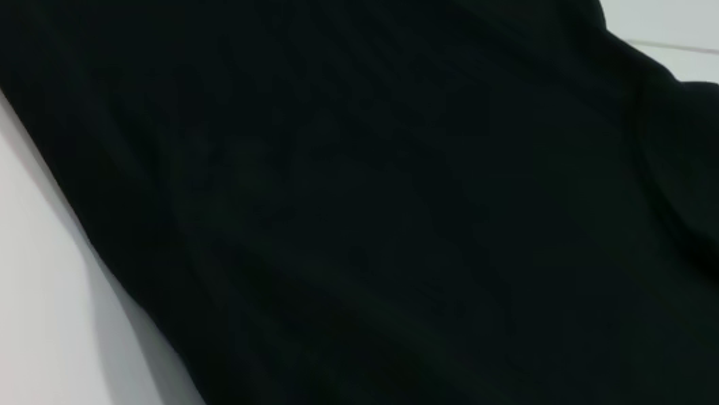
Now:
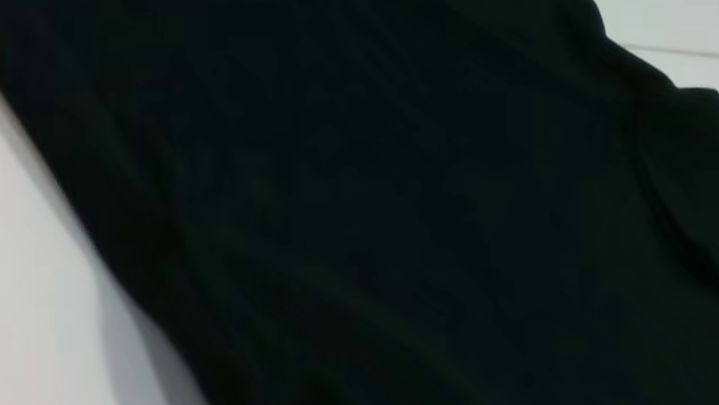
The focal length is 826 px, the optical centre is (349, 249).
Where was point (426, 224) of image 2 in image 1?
[425, 221]
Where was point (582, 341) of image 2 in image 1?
[582, 340]
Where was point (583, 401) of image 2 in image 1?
[583, 400]
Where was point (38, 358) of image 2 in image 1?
[31, 355]
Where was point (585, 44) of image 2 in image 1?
[586, 38]
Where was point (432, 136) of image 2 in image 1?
[432, 132]
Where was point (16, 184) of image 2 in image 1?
[10, 178]
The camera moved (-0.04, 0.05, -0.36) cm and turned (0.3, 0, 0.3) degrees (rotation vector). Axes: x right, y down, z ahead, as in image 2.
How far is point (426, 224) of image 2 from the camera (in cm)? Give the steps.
Same point in image 1: (425, 221)
Lens distortion: small
With the camera's turn undone = (425, 221) rotated by (-0.3, 0, -0.3) degrees = (425, 225)
Disparity in x = 425 - 426 = -1 px, too small to triangulate
Depth by eye: about 36.4 cm
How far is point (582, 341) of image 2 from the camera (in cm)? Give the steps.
Same point in image 1: (582, 340)
Lens distortion: small
With the camera's turn undone = (582, 340) rotated by (-0.3, 0, -0.3) degrees = (583, 343)
Disparity in y = 343 - 341 = 2 px, too small to triangulate
Depth by eye: about 35.8 cm
